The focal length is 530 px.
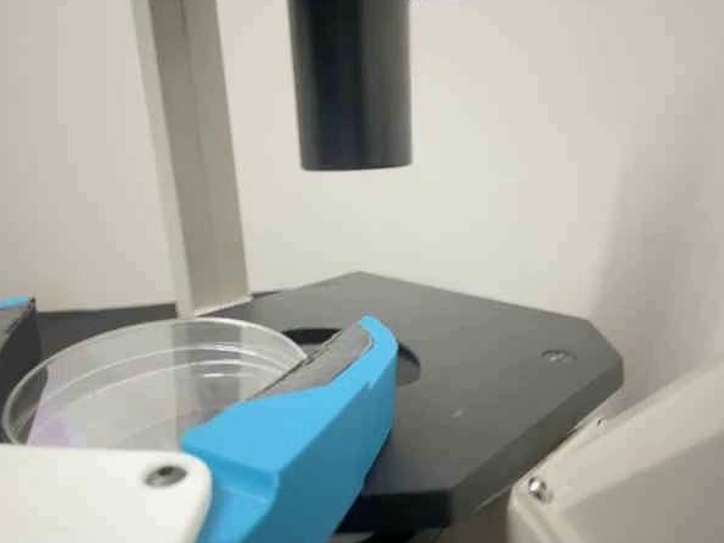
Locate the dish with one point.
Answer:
(152, 369)

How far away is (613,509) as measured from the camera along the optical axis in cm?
13.2

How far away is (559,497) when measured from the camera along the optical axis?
14.3cm

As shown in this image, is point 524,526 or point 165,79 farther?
point 165,79

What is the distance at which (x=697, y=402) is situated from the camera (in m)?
0.12

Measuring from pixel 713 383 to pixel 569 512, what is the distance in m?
0.05

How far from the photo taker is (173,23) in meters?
0.29

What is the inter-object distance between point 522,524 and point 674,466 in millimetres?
41

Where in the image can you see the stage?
[495, 367]

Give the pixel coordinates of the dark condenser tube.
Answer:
(348, 71)

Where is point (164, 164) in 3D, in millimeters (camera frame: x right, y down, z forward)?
(-114, -62, 312)

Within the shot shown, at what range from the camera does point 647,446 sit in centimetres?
12.9

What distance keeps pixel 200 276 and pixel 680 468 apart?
27.7 cm

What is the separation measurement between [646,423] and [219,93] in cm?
28.1

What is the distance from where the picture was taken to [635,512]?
0.13m

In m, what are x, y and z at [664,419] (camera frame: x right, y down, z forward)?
(0.072, 0.035, 0.128)

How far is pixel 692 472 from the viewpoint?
0.393ft

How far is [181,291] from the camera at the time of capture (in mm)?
337
